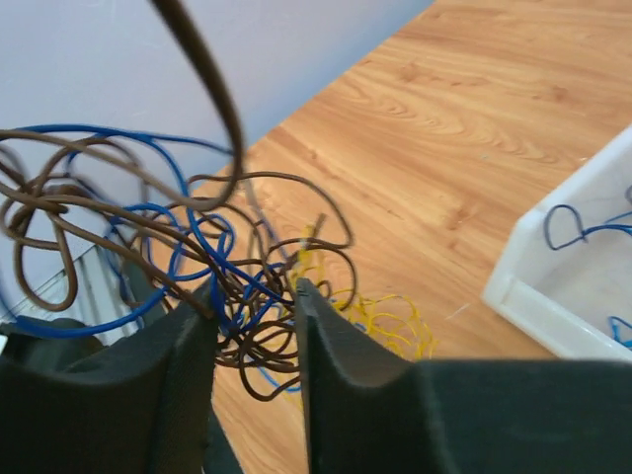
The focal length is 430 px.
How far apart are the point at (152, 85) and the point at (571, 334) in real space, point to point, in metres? 0.525
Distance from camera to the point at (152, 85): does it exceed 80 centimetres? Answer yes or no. No.
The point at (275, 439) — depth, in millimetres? 337
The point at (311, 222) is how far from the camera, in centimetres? 47.2
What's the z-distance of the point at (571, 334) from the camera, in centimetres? 27.4
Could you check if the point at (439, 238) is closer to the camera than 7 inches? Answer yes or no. No.
